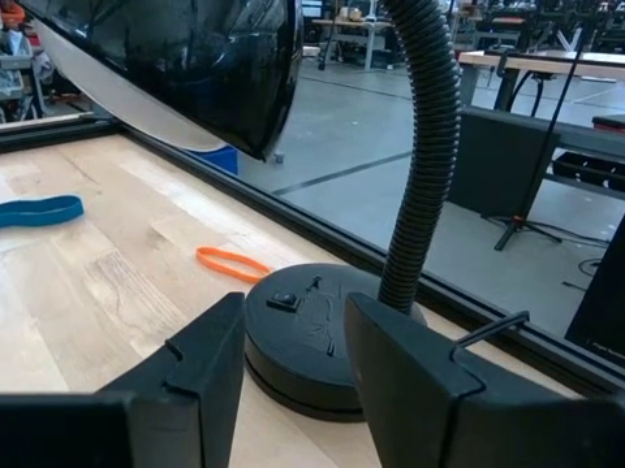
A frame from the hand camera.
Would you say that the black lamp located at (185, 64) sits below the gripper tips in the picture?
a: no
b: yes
a

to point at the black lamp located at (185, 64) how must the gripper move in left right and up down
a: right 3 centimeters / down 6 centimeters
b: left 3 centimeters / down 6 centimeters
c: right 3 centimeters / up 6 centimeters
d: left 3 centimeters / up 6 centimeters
d

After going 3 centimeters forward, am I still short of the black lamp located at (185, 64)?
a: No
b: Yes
b

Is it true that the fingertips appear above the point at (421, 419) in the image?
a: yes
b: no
a

